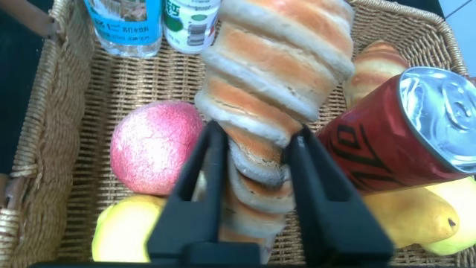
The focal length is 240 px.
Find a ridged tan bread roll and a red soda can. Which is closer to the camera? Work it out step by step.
Ridged tan bread roll: at (379, 62), depth ≈ 26.2 cm
Red soda can: at (399, 142), depth ≈ 11.2 cm
Compare the depths: 11.2 < 26.2
Closer to the camera: red soda can
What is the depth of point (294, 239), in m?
0.229
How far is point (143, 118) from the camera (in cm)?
16.1
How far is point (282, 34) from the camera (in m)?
0.090
